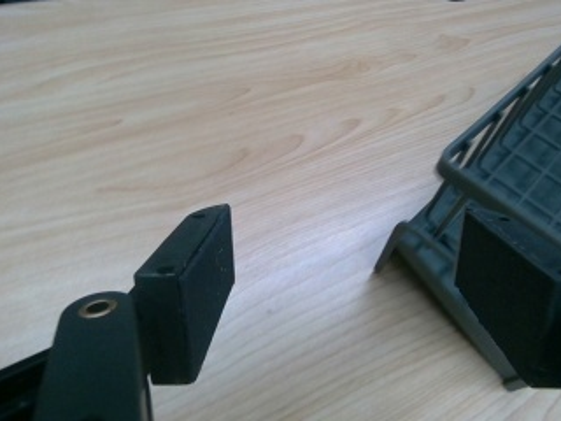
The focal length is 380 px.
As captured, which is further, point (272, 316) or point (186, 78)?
point (186, 78)

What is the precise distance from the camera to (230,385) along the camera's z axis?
0.189 meters

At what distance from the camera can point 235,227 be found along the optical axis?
23.7cm

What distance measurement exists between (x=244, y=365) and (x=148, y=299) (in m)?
0.142

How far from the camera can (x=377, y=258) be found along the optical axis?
9.00 inches

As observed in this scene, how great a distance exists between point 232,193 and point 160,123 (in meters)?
0.082

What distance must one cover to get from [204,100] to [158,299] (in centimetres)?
25.1

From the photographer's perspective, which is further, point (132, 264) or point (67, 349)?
point (132, 264)

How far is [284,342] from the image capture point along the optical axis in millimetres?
200

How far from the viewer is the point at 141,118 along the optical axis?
0.282 m

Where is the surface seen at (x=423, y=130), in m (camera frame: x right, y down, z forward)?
(0.113, -0.063, 0.291)

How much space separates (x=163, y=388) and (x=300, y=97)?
0.731ft

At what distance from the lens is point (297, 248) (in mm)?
230

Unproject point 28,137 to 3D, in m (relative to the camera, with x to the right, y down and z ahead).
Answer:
(-0.170, -0.049, 0.268)

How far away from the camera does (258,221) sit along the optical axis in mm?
239

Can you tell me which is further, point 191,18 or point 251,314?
point 191,18

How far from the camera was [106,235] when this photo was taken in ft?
0.753
